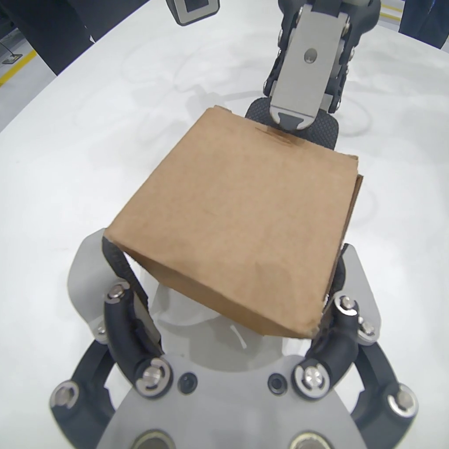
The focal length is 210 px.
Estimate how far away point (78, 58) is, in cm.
24.8
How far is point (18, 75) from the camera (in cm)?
123.1
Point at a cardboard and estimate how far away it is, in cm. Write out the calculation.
Location: (240, 221)
Opposite edges: (142, 185), (338, 256)
Span in pixels = √((338 − 142)² + (256 − 185)²) = 208 px
Actual span ≈ 8.5 cm
Depth = focal length × actual span ÷ span in pixels = 210 × 8.5 ÷ 208 = 8.6 cm
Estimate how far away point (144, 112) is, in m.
0.213
